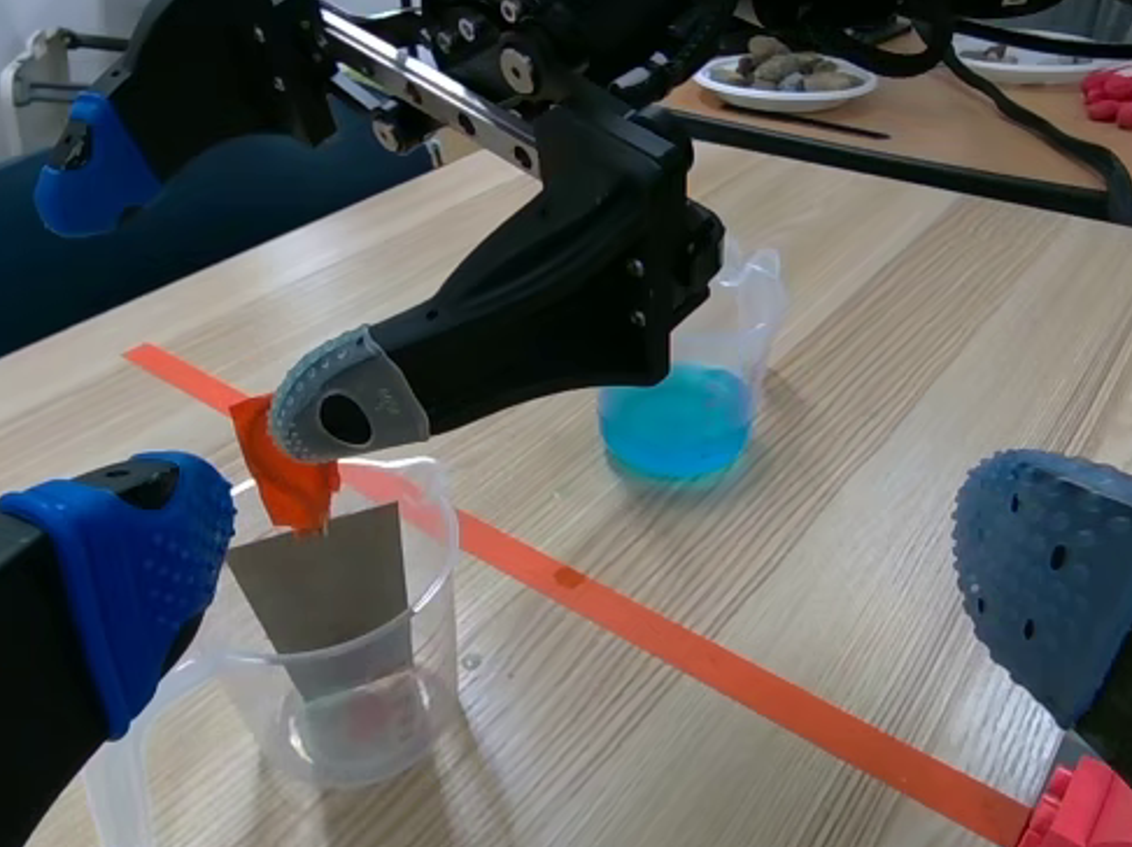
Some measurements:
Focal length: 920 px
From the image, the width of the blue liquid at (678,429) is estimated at 7.1 centimetres.
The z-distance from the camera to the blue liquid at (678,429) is 42.9 centimetres.
